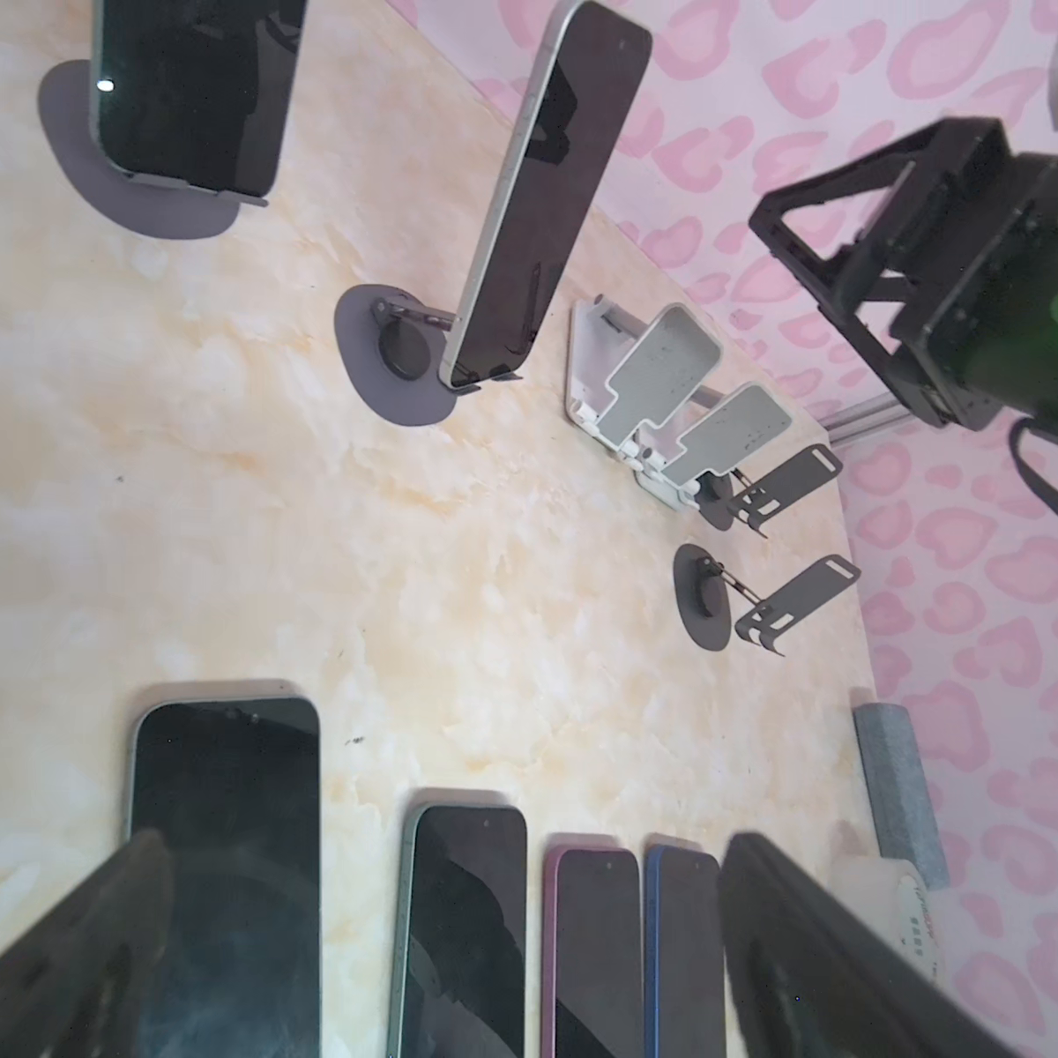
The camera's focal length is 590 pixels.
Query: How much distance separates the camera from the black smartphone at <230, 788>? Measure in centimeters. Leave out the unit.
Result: 22.2
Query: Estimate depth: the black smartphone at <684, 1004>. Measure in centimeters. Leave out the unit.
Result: 34.0
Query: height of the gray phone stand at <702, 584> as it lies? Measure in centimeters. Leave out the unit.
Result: 10.2
